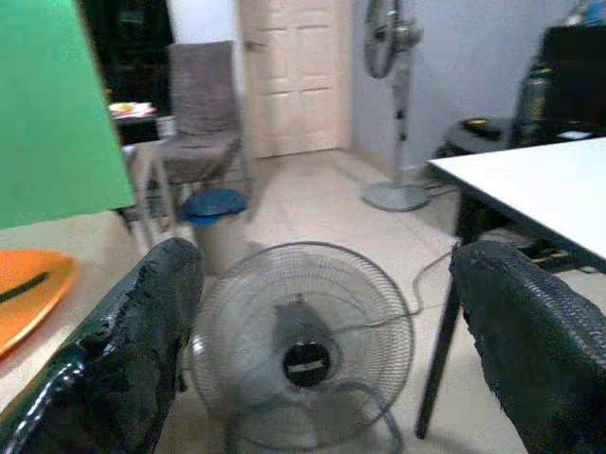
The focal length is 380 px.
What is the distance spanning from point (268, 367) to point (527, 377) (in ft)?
2.278

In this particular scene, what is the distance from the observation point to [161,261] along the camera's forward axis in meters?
0.079

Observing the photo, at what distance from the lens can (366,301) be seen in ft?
2.413

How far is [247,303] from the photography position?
74.5 centimetres

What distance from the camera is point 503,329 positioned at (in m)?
0.079

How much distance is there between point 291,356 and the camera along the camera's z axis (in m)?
0.701

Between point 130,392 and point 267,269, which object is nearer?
point 130,392

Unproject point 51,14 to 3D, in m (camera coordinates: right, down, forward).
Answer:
(-0.270, -0.227, 0.417)

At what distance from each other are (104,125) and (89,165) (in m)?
0.057

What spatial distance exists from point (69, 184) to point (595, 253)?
59.5cm

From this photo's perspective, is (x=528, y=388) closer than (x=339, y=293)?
Yes

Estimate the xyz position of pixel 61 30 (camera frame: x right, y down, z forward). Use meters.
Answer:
(-0.265, -0.214, 0.425)

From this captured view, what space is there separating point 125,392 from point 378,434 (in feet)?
3.096

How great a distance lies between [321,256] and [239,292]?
0.172m

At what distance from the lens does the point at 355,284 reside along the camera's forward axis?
0.735m

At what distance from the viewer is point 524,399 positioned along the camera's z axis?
2.91 inches

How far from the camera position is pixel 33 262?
1.223 ft

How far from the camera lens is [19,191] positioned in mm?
482

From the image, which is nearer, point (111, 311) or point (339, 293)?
point (111, 311)

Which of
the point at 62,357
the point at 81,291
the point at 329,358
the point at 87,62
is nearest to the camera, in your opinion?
the point at 62,357

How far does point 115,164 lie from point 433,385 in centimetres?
70.5

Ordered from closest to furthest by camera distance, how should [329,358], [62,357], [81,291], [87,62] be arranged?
[62,357]
[81,291]
[87,62]
[329,358]

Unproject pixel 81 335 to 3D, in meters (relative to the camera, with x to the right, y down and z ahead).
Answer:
(-0.035, 0.018, 0.061)
